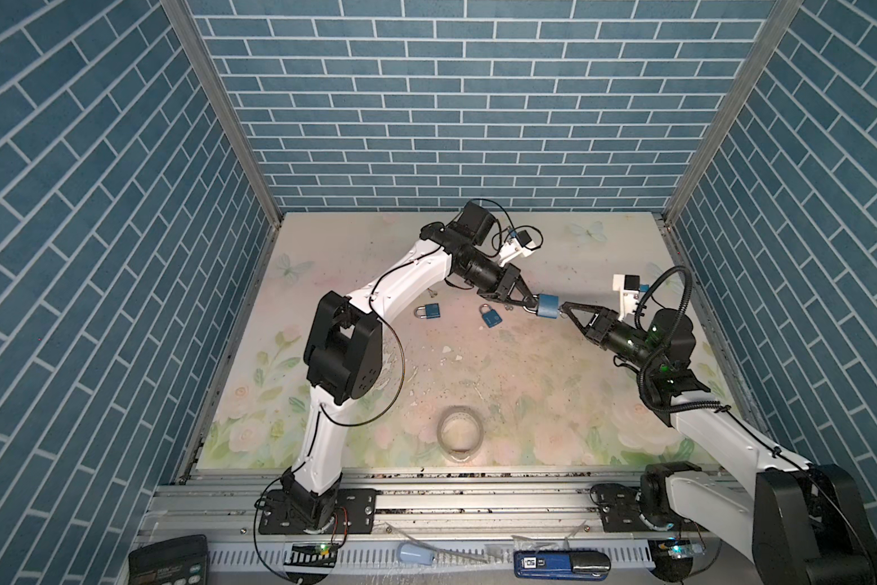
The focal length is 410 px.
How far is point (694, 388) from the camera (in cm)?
63.2
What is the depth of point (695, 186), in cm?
116.1
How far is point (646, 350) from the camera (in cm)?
70.5
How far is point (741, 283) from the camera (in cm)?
97.1
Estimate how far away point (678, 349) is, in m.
0.630
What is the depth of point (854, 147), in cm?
68.8
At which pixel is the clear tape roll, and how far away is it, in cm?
(460, 430), 84.8 cm
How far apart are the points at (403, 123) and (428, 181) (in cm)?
19.2
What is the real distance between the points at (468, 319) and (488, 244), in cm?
28.3
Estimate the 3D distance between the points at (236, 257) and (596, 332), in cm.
89.0
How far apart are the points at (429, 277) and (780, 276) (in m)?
0.738
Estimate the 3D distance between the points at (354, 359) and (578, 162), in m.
0.841
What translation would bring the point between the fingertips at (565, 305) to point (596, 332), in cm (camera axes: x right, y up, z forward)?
2.9, -3.7, -9.2
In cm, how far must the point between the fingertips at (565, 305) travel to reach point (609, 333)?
10.5
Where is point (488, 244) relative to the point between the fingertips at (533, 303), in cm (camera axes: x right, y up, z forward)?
-8.9, 11.5, -1.4
